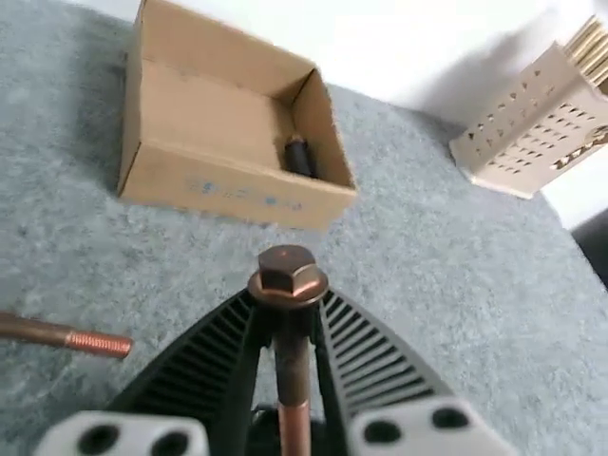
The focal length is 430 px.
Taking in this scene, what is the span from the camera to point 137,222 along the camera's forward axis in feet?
0.86

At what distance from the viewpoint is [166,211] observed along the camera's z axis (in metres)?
0.28

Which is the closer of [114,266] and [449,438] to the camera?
[449,438]

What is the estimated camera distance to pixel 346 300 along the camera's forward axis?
0.11 metres

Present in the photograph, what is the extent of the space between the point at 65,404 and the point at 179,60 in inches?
10.64

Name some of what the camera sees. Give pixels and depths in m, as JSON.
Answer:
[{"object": "bolt", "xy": [293, 381], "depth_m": 0.124}]

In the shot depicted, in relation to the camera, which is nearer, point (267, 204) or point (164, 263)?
point (164, 263)

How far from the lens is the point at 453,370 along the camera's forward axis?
1.091 feet

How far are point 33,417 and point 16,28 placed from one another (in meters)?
0.26

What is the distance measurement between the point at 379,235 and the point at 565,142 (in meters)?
0.28

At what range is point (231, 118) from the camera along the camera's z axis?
0.36 meters

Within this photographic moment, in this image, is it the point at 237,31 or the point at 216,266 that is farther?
the point at 237,31

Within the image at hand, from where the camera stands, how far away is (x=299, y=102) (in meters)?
0.40

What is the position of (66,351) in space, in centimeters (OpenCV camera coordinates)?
(-11.3, 5.9, 20.5)

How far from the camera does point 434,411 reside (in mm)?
76

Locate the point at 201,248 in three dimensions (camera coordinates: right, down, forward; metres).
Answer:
(-0.066, 0.014, 0.276)

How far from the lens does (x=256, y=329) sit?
4.38 inches
